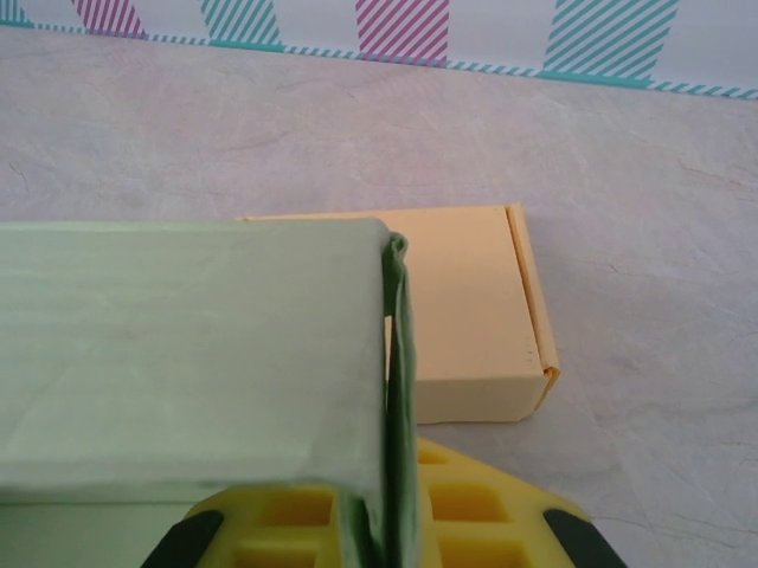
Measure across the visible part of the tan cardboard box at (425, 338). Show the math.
Actual span ≈ 10.8 cm
Edge pixels: (419, 210), (430, 422)
Span in the image = √((430 - 419)² + (422 - 210)²) = 212 px
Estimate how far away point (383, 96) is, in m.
0.392
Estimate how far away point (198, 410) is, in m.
0.065
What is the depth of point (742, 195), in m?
0.292
